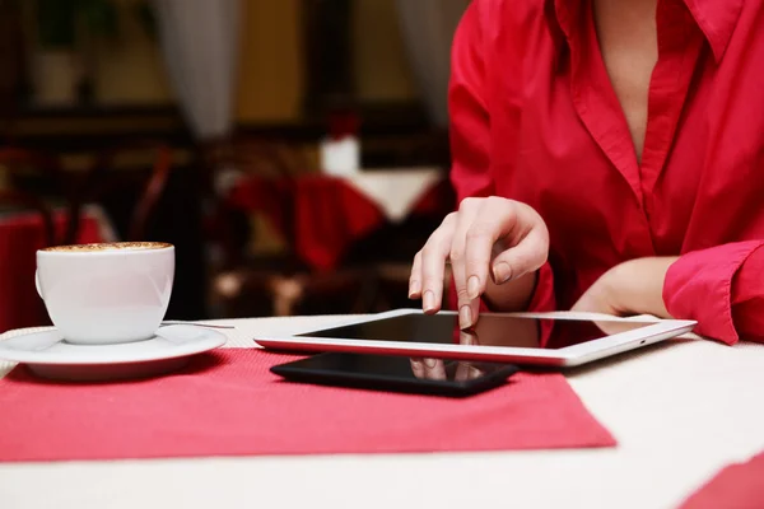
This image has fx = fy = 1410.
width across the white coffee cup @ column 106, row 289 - 85 millimetres
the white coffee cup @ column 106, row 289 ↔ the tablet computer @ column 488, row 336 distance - 256 millimetres
